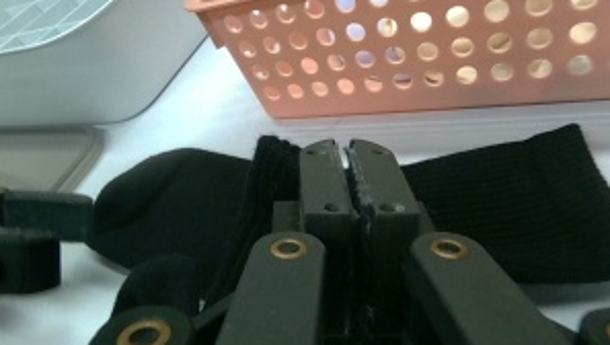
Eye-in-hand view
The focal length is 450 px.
> From the viewpoint of this shot, is the spot at (407, 9) under 0.1 m away? Answer yes or no.
no
> the spot at (196, 161) or the spot at (592, 62) nearer to camera
Looks like the spot at (592, 62).
> Give me the direct distance from the spot at (407, 9) to the spot at (196, 161). Give it in metres.
Straight line: 0.145 m.
> How far is the spot at (547, 21) from me, looking through this camera in metres?
The camera is 0.170 m from the spot at (547, 21).
> Estimate the real-world distance between the spot at (592, 62) and the spot at (1, 183). Give it in metres.
Approximately 0.390 m.
> Report the depth value at the spot at (1, 183). Give it in metres.
Around 0.342 m.
> What depth does the camera see the spot at (17, 216) at in metres?
About 0.205 m from the camera.
> What's the z-distance of the spot at (48, 194) from the camera in metres?
I'd say 0.211 m.
